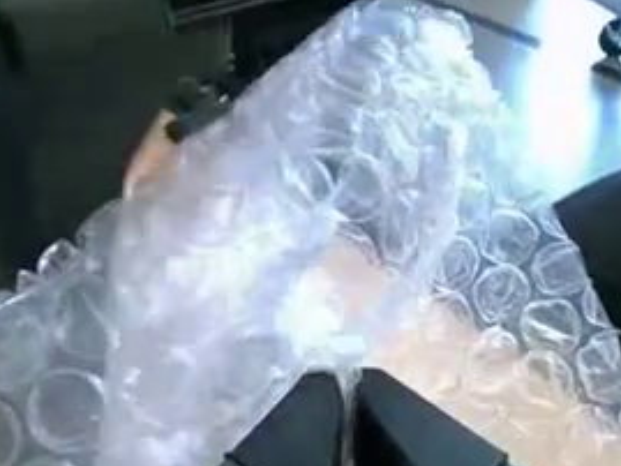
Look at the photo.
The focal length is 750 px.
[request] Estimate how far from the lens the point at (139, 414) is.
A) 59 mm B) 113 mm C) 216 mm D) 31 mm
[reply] B)
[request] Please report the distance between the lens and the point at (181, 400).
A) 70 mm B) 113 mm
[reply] B)
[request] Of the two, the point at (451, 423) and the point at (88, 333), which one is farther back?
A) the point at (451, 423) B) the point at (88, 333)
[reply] B)
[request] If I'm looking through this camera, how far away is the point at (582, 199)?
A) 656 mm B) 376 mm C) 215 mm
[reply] A)
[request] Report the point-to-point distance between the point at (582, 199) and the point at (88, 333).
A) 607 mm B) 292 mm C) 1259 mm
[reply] A)
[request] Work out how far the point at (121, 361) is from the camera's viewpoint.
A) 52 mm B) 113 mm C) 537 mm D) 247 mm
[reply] B)
